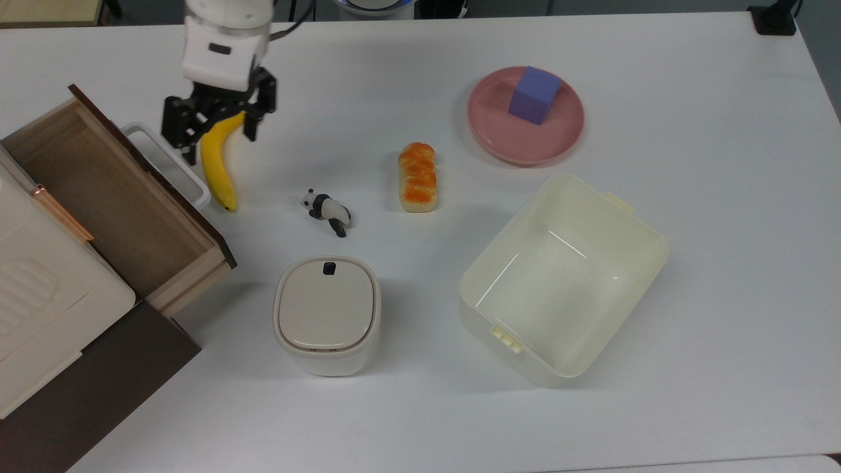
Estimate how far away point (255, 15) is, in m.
0.591
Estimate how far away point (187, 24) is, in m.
0.587
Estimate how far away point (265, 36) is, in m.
0.619
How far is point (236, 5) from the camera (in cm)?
57.4
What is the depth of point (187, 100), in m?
0.670
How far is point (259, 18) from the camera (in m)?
0.597
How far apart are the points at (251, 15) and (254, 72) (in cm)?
8.5
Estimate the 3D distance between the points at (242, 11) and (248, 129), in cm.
23.0
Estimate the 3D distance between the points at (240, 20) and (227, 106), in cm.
13.6
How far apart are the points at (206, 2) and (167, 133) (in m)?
0.184
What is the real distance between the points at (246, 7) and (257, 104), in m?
0.203
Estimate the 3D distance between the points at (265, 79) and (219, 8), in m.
0.163
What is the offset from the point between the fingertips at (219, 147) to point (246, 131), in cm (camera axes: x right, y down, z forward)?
2.9, -2.5, 2.1
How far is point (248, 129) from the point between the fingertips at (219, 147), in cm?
4.6
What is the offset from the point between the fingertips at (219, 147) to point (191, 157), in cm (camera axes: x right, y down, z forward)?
-2.0, 1.9, -4.4
